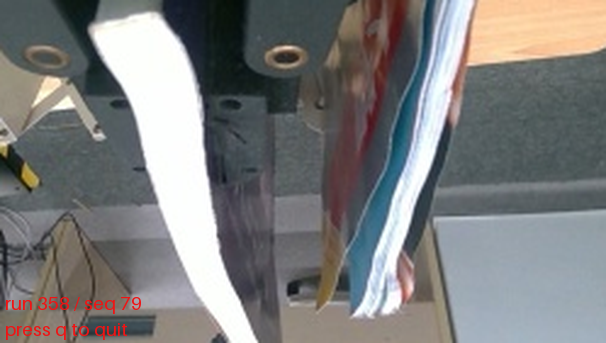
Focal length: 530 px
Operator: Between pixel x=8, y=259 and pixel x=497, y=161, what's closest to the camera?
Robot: pixel x=497, y=161
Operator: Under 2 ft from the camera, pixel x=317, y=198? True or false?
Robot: false
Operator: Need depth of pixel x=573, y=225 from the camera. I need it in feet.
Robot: 5.2 ft
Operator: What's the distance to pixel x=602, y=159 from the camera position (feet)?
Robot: 5.1 ft
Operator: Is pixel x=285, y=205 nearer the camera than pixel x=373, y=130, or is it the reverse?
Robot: pixel x=373, y=130
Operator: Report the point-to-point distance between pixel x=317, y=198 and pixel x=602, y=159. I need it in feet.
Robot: 2.6 ft
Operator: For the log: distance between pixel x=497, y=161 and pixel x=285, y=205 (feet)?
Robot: 2.1 ft
